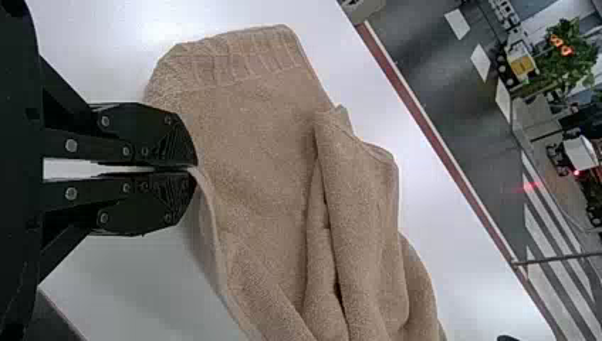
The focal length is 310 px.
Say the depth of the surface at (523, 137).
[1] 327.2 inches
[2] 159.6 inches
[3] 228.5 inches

[3] 228.5 inches

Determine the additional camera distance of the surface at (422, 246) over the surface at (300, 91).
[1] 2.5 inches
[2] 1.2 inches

[1] 2.5 inches

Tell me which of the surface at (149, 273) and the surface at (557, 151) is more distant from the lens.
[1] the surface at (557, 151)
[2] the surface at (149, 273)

[1] the surface at (557, 151)

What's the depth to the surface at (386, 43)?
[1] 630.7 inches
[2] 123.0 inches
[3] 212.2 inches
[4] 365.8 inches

[2] 123.0 inches

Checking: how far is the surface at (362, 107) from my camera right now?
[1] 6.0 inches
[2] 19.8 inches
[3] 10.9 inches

[2] 19.8 inches

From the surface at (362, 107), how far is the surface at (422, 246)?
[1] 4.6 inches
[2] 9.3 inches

[2] 9.3 inches

